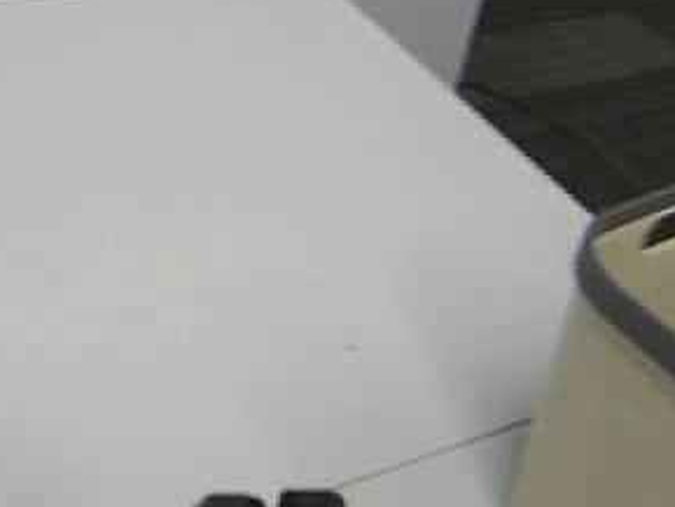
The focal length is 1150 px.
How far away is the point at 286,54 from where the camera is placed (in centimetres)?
106.6

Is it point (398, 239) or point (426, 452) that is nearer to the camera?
point (426, 452)

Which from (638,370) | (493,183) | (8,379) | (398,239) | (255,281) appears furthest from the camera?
(493,183)

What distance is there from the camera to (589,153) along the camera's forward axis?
245.2 centimetres

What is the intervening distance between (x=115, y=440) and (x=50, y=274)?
0.503ft

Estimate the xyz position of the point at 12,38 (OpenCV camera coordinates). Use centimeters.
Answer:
(-28.4, -18.8, 99.9)

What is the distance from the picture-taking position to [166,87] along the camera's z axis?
3.234ft

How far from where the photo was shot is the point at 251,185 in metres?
0.898

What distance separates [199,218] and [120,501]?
27.0 centimetres

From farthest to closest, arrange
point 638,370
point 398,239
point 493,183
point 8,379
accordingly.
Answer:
point 493,183, point 398,239, point 8,379, point 638,370

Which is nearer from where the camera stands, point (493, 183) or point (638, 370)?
point (638, 370)

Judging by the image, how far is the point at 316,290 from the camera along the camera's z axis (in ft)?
2.669

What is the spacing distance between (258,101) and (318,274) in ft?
0.754

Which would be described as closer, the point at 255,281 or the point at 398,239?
the point at 255,281

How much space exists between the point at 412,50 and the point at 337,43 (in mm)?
427

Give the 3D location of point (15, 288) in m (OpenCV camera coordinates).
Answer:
(-0.215, 0.023, 0.757)

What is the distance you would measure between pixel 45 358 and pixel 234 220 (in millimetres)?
202

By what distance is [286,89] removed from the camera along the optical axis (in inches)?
40.11

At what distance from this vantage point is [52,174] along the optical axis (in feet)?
2.825

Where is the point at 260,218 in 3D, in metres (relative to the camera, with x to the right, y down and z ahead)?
(-0.058, -0.026, 0.866)

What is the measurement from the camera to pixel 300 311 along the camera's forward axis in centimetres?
79.3

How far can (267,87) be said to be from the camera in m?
1.016

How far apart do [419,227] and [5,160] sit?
0.320 metres
